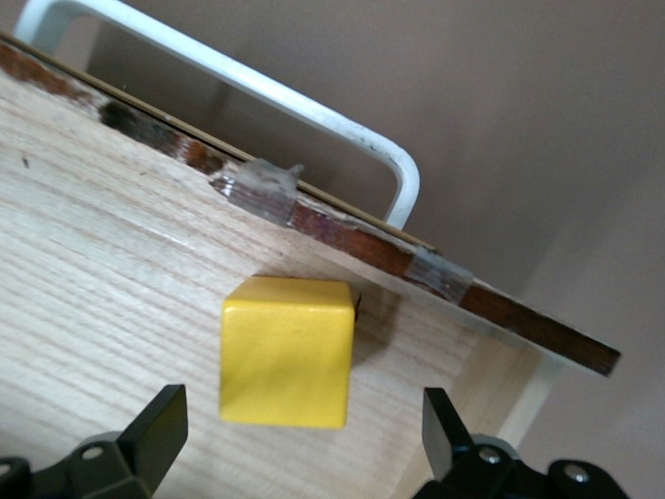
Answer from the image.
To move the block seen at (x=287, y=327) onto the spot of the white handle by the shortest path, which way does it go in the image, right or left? Left
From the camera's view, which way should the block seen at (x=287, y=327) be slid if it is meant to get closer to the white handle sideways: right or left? Left
